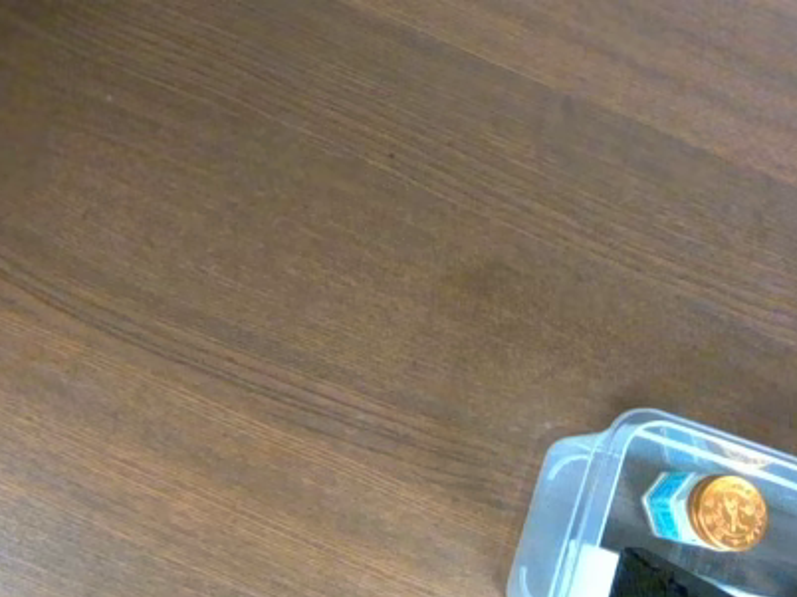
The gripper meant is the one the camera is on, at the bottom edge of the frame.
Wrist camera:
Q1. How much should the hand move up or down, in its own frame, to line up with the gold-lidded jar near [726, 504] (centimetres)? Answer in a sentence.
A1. The TCP, moving up or down in the gripper's own frame to center on the gold-lidded jar near [726, 504], needs to go 14.7 cm down.

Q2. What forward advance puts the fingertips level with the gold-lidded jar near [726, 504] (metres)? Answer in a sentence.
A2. The along-axis distance from the fingertips to the gold-lidded jar near [726, 504] works out to 0.201 m.

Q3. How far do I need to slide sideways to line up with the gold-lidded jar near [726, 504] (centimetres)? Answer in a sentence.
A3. Relative to the jaws, the side-to-side position of the gold-lidded jar near [726, 504] is 22.5 cm to the right.

